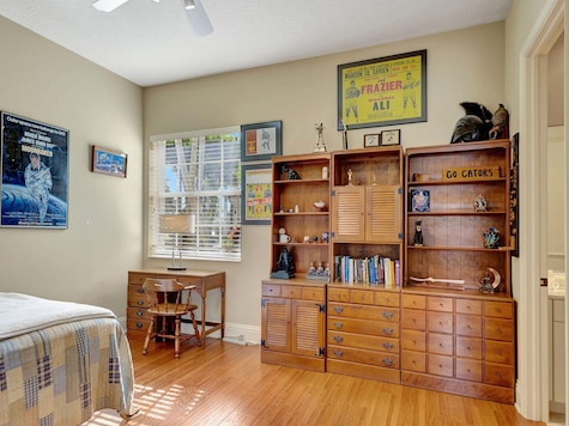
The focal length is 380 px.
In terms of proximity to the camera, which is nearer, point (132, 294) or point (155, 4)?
point (155, 4)

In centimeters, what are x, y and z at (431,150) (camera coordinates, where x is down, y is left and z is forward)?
(-52, -121, 322)

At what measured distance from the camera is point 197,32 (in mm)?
2628

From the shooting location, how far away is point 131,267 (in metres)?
4.41

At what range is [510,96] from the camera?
305 centimetres

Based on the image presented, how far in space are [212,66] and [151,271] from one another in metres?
2.36

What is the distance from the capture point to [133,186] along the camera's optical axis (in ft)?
14.7

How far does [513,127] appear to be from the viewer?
116 inches

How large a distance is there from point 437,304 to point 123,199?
3470 millimetres

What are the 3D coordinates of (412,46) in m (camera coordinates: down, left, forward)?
(-1.52, -1.16, 3.57)

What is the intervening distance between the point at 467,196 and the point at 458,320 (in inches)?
42.0

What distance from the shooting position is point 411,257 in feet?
11.4

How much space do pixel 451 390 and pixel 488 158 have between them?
1882mm

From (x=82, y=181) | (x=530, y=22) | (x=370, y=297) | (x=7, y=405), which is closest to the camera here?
(x=7, y=405)

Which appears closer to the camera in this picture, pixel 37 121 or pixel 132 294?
pixel 37 121

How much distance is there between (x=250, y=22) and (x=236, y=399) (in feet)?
9.83

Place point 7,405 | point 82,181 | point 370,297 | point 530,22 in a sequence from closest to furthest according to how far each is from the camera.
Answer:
point 7,405, point 530,22, point 370,297, point 82,181

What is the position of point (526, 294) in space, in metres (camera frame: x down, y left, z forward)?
(0.54, -1.57, 2.57)

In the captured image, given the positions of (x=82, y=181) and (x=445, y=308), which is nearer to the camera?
(x=445, y=308)

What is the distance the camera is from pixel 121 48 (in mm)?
3593

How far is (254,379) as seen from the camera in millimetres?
3014

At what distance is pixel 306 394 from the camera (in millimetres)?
2784

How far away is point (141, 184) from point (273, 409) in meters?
3.20
